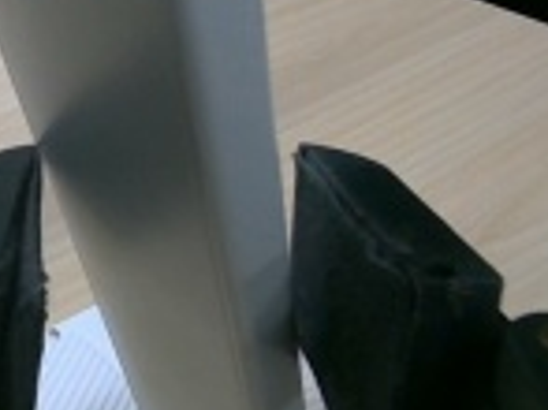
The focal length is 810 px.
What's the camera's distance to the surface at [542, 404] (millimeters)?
67 mm.

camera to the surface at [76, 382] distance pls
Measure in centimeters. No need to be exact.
27 cm.

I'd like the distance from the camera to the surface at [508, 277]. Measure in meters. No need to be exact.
0.37 m.

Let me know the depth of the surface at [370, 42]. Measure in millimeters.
533 mm.

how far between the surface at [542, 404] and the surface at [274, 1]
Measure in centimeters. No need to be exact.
54 cm.

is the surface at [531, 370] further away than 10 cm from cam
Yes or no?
No.

